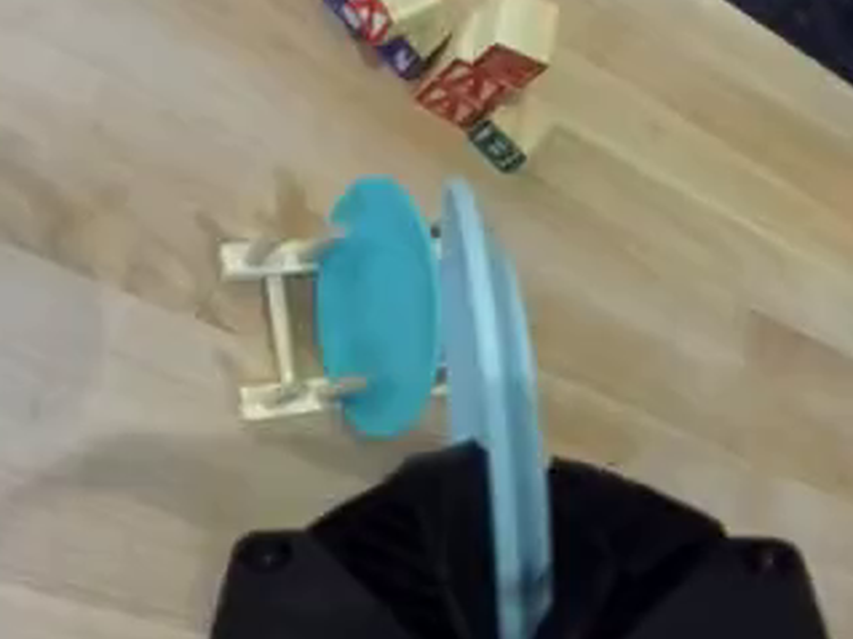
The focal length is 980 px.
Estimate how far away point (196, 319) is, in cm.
46.1
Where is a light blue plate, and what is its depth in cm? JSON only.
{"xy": [378, 290], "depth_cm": 42.6}
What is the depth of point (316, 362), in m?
0.482
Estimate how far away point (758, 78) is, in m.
0.622
